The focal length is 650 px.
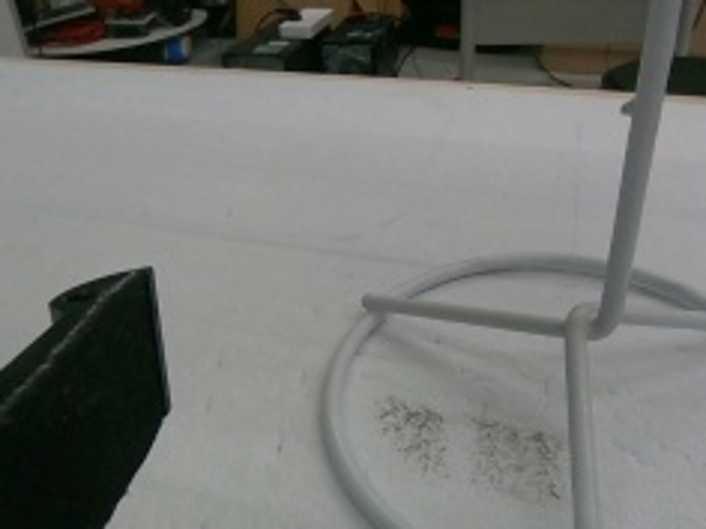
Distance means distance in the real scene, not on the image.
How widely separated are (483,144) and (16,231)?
22.6 centimetres

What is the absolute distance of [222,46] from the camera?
10.065ft

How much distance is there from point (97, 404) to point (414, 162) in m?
0.263

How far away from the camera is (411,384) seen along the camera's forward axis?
19.3 centimetres

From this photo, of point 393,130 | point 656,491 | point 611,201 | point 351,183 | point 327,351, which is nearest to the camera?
point 656,491

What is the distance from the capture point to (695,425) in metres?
0.172

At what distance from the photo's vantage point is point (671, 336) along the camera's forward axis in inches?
8.02

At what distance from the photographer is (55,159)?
353mm

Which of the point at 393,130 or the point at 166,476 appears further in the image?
the point at 393,130

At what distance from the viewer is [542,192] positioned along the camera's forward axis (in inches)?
11.48

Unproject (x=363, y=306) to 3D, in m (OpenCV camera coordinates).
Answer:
(0.004, 0.014, 0.221)

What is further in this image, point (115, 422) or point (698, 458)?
point (698, 458)

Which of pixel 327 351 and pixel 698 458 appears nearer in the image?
pixel 698 458

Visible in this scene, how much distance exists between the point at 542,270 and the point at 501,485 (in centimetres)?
10.2

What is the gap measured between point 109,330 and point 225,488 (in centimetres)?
9.6

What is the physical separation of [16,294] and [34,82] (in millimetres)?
290

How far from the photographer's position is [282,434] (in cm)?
17.9

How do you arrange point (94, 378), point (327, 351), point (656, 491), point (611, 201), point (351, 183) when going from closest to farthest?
point (94, 378)
point (656, 491)
point (327, 351)
point (611, 201)
point (351, 183)

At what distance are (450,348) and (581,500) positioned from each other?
0.226 ft

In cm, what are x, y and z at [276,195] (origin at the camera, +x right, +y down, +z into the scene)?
(-3.4, -3.2, 30.1)

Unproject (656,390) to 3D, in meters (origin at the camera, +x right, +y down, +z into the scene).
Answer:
(0.088, 0.037, 0.185)

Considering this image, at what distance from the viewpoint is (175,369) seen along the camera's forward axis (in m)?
0.205

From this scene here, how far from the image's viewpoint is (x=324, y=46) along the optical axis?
174.6cm
